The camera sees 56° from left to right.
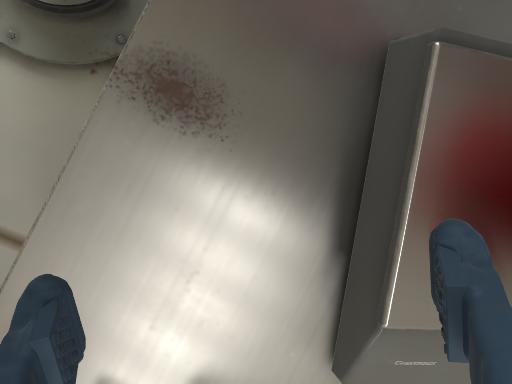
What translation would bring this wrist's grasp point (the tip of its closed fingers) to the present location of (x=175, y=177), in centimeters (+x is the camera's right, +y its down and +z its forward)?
(-7.0, -4.7, 25.4)

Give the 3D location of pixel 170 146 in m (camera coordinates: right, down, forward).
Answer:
(-0.075, -0.040, 0.423)

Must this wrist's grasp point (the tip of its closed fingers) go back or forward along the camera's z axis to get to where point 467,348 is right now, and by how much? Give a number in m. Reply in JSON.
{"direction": "back", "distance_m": 0.041}

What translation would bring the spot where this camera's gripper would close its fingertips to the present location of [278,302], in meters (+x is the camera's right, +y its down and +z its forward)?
(0.024, 0.075, 0.300)

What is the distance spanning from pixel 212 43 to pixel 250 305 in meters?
0.246

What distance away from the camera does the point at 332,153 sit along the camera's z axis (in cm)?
46.4

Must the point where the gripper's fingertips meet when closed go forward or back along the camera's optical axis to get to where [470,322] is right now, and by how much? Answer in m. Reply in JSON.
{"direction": "back", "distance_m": 0.054}

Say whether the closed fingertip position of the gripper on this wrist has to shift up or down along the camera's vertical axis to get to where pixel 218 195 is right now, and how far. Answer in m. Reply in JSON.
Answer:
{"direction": "up", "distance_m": 0.031}

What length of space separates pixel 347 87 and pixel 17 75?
3.253 feet

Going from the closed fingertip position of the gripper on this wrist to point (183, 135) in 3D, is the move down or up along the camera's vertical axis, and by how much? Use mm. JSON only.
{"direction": "up", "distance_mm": 84}

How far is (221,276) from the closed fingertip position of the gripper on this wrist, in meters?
0.285

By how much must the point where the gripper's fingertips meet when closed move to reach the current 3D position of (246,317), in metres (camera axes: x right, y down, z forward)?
(-0.008, 0.088, 0.293)

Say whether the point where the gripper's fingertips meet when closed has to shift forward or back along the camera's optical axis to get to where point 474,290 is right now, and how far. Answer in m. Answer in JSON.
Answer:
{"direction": "back", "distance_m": 0.045}

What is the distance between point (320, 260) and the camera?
478mm

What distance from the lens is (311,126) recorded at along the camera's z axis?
454 mm

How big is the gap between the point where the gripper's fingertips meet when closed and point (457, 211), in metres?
0.270

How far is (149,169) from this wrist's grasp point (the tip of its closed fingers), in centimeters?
26.9

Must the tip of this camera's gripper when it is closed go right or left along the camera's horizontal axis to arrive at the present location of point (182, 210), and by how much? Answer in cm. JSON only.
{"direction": "left", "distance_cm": 6.5}

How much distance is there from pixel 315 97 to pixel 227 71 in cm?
8.7

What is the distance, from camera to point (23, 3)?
3.630ft
